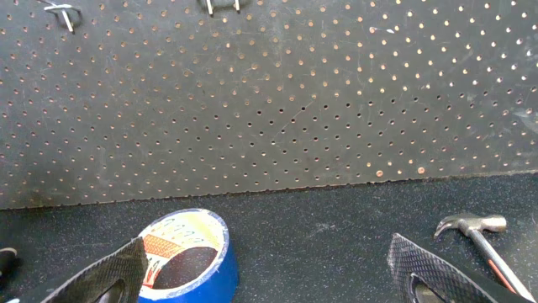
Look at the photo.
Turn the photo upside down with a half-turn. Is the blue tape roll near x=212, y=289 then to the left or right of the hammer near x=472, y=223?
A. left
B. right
B
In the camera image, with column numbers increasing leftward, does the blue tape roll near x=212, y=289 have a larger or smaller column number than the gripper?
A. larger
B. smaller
A
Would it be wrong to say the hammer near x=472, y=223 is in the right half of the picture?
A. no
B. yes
A
